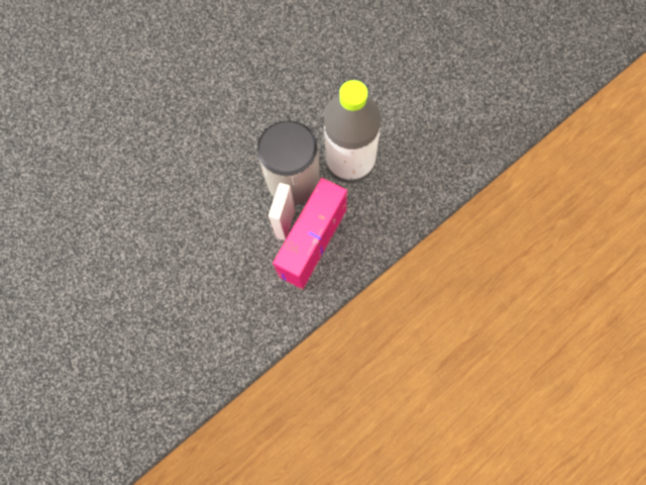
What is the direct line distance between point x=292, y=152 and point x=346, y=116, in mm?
82
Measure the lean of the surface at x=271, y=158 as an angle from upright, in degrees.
89
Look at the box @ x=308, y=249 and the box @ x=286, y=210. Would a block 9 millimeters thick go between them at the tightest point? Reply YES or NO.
YES
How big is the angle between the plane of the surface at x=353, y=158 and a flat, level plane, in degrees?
90
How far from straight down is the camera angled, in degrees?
17
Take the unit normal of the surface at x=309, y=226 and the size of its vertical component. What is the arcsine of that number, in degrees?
90
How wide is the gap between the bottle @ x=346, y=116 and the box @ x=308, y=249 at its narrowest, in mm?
34
